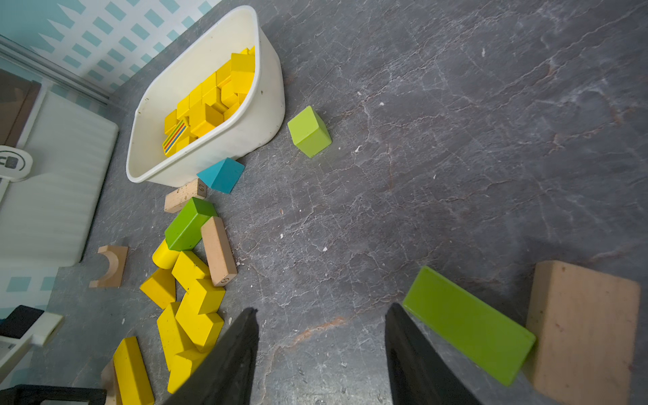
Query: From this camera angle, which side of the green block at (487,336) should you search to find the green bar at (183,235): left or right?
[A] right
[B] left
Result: B
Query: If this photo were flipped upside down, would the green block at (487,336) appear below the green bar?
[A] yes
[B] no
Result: B
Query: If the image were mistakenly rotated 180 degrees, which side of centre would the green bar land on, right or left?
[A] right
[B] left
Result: A
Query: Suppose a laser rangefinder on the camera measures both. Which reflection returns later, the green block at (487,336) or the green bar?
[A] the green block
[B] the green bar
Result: B
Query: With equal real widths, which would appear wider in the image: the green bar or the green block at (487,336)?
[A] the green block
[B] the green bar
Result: A
